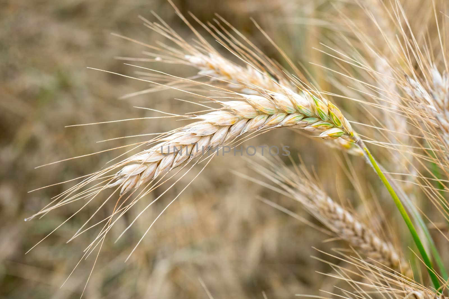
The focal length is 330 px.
Compare the green stem at x=403, y=214 with the ripening wheat ear at x=238, y=74: which one is closer to the camera? Answer in a sentence.
The green stem is nearer.
